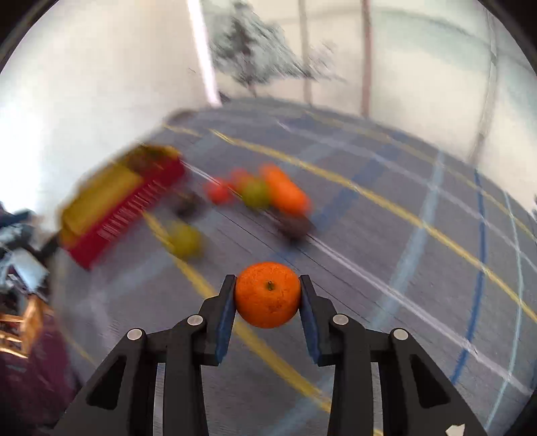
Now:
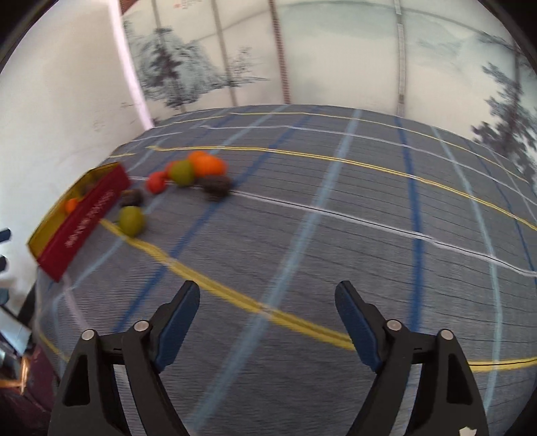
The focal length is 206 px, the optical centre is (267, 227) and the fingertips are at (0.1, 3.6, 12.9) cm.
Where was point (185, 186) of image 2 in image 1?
[253, 208]
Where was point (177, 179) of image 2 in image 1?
[245, 197]
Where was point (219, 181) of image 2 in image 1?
[298, 220]
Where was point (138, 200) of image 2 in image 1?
[195, 205]
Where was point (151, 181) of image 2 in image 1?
[213, 184]
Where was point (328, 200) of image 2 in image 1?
[406, 282]
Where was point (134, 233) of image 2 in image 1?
[187, 256]
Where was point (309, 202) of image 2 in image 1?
[388, 279]
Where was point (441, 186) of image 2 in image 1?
[502, 284]
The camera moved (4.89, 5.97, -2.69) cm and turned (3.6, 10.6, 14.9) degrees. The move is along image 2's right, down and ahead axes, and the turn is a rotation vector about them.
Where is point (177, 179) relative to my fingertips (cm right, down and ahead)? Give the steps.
Match in image 1: (245, 197)
Lens distortion: too large to triangulate
Estimated depth: about 25.3 cm
Right of the camera: about -12.2 cm
Down from the camera: about -6.4 cm
From the fingertips = (right, down, depth) - fingertips = (-12.2, -6.4, 25.3) - (0.1, 3.6, 12.9) = (-12.3, -10.0, 12.4) cm
Would closing now pinch that exact spot? no
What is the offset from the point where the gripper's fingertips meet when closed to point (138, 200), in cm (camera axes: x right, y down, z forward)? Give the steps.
Match in image 1: (195, 205)
Lens distortion: too large to triangulate
Estimated depth: about 25.1 cm
Right of the camera: about -18.4 cm
Down from the camera: about -3.9 cm
From the fingertips = (right, down, depth) - fingertips = (-18.4, -3.9, 25.1) - (0.1, 3.6, 12.9) = (-18.5, -7.5, 12.2) cm
Would closing now pinch that exact spot? no
